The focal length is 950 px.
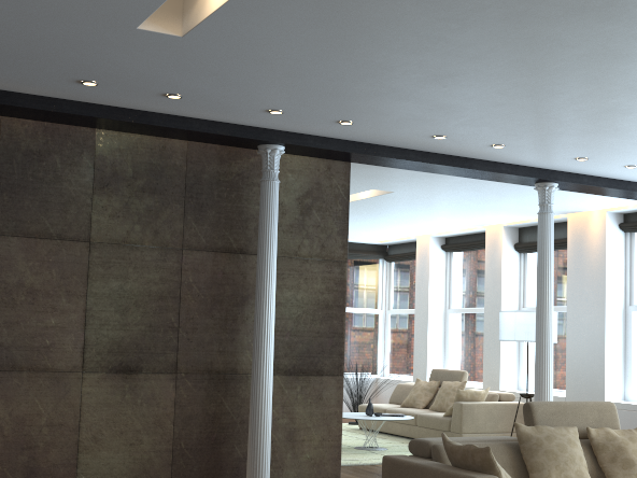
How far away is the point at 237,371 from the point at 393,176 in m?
2.92

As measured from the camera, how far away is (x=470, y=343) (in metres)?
14.6

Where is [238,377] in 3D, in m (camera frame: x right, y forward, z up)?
(-0.66, 7.92, -1.15)

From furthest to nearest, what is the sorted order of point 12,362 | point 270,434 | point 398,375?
point 398,375
point 270,434
point 12,362

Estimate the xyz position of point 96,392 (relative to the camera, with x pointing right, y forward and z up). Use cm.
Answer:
(-171, 738, -118)

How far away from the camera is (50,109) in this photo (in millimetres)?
6954

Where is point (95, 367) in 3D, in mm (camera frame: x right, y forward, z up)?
(-1724, 7389, -994)

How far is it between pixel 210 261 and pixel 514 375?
692 centimetres

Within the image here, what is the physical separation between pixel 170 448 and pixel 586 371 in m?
6.20

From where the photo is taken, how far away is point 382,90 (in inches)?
254

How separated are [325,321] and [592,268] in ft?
16.2

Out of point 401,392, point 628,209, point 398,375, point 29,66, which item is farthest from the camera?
point 398,375

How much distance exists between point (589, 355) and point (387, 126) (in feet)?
18.6

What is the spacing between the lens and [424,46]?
5.44 meters

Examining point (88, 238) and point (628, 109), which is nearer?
point (628, 109)

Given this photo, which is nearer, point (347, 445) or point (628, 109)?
point (628, 109)

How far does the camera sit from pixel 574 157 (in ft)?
27.8

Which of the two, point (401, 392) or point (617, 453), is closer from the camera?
point (617, 453)

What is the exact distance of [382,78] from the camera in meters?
6.13

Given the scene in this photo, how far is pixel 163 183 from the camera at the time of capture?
7.75m

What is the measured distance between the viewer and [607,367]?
11592 mm

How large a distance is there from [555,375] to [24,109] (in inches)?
332

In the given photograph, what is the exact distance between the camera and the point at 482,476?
17.4 feet
